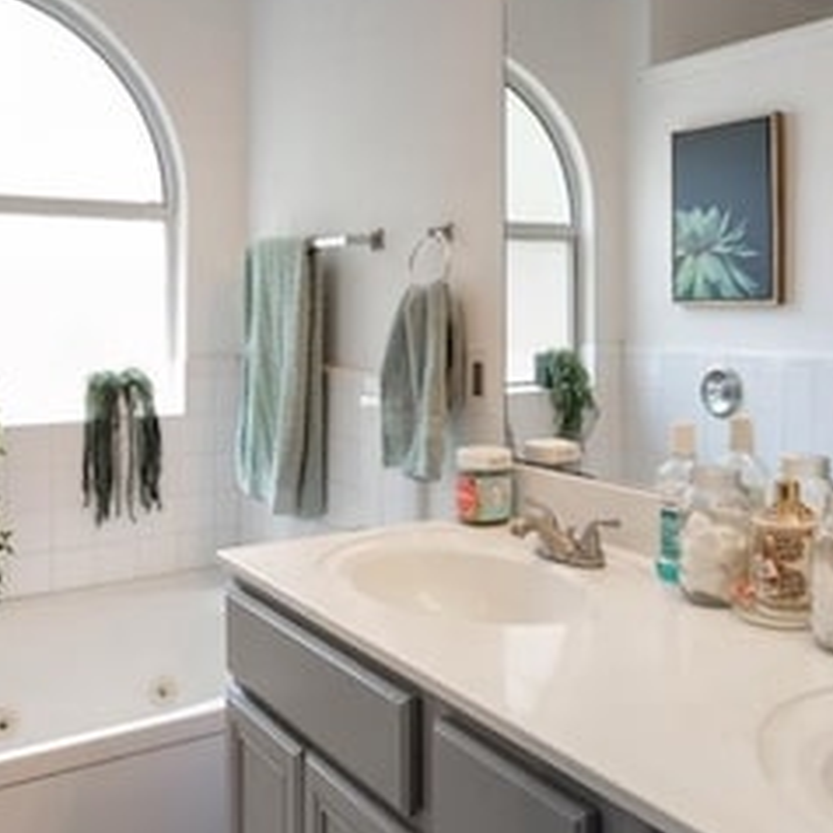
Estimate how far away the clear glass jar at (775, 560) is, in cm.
125.3
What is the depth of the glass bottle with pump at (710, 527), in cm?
136.1
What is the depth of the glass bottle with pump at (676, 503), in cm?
152.9
